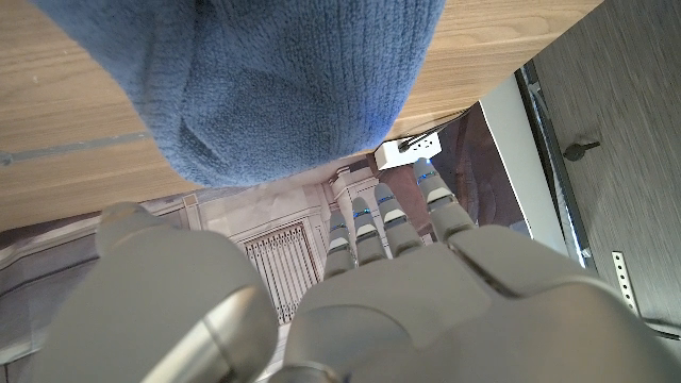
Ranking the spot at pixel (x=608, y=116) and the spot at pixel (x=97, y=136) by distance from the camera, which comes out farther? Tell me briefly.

Probably the spot at pixel (x=608, y=116).

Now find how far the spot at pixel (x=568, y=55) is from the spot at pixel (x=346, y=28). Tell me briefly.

approx 192.1 centimetres

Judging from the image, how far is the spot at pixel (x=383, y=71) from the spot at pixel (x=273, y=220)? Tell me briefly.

46.5 centimetres or so.

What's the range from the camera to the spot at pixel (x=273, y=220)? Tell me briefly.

56.0 centimetres from the camera.

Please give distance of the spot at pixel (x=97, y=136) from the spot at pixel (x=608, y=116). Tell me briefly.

Estimated: 196.7 centimetres.

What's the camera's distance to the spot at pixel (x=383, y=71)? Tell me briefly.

Approximately 14.6 centimetres.

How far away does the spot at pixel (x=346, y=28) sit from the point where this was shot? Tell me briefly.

The camera is 12.4 centimetres from the spot at pixel (x=346, y=28).

